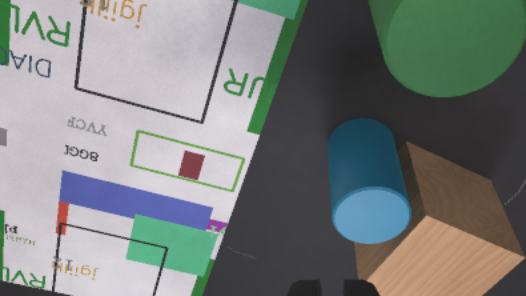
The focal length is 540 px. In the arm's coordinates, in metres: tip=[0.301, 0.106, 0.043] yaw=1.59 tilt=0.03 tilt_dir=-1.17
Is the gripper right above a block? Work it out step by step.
Block: pixel (442, 240)
Where the gripper would land: (316, 30)
Error right in the picture ≈ 0.053 m
Error up in the picture ≈ -0.070 m
Picture right, in the arm's axes = (cos(yaw), sin(yaw)) = (cos(1.59), sin(1.59)) = (-0.019, 1.000)
Picture up, in the arm's axes = (-sin(yaw), cos(yaw)) = (-1.000, -0.019)
Move = error right × picture right + error up × picture up = 0.053 × (-0.019, 1.000) + (-0.070) × (-1.000, -0.019) = (0.069, 0.054) m
Target = tip + move = (0.301, 0.106) + (0.069, 0.054) = (0.370, 0.160) m
Distance to move = √(0.069² + 0.054²) = 0.088 m
Lined up (within 0.02 m)? 0.088 ≥ 0.02, so no
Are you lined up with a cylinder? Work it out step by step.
Cylinder: pixel (366, 183)
Where the gripper would land: (316, 30)
Error right in the picture ≈ 0.020 m
Error up in the picture ≈ -0.042 m
Picture right, in the arm's axes = (cos(yaw), sin(yaw)) = (cos(1.59), sin(1.59)) = (-0.019, 1.000)
Picture up, in the arm's axes = (-sin(yaw), cos(yaw)) = (-1.000, -0.019)
Move = error right × picture right + error up × picture up = 0.020 × (-0.019, 1.000) + (-0.042) × (-1.000, -0.019) = (0.042, 0.021) m
Target = tip + move = (0.301, 0.106) + (0.042, 0.021) = (0.343, 0.127) m
Distance to move = √(0.042² + 0.021²) = 0.047 m
Lined up (within 0.02 m)? 0.047 ≥ 0.02, so no
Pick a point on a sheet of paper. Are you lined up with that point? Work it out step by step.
Sheet of paper: pixel (81, 34)
Where the gripper would land: (316, 30)
Error right in the picture ≈ -0.099 m
Error up in the picture ≈ -0.002 m
Picture right, in the arm's axes = (cos(yaw), sin(yaw)) = (cos(1.59), sin(1.59)) = (-0.019, 1.000)
Picture up, in the arm's axes = (-sin(yaw), cos(yaw)) = (-1.000, -0.019)
Move = error right × picture right + error up × picture up = -0.099 × (-0.019, 1.000) + (-0.002) × (-1.000, -0.019) = (0.004, -0.099) m
Target = tip + move = (0.301, 0.106) + (0.004, -0.099) = (0.305, 0.007) m
Distance to move = √(0.004² + (-0.099)²) = 0.099 m
Lined up (within 0.02 m)? 0.099 ≥ 0.02, so no
